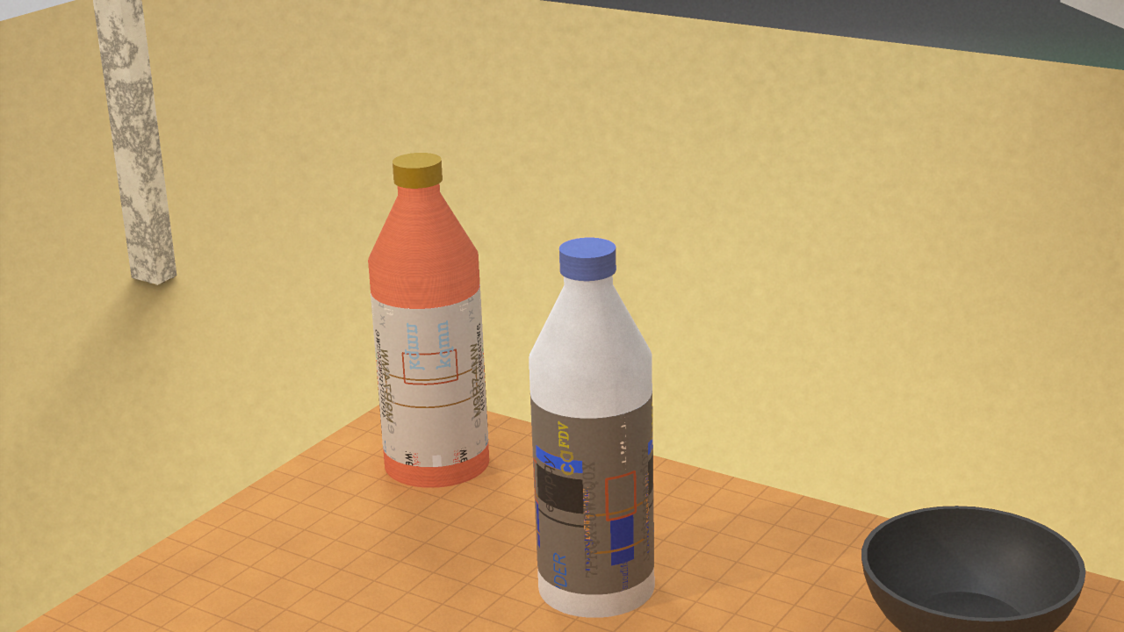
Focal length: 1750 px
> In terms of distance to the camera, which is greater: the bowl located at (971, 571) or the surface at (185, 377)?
That would be the surface at (185, 377).
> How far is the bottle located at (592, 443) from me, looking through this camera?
Depth: 0.93 m.
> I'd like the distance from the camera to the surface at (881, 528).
Maybe 0.97 m.
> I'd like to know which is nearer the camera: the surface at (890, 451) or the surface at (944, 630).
The surface at (944, 630) is in front.
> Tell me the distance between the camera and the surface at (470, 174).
The surface at (470, 174) sits about 4.41 m away.
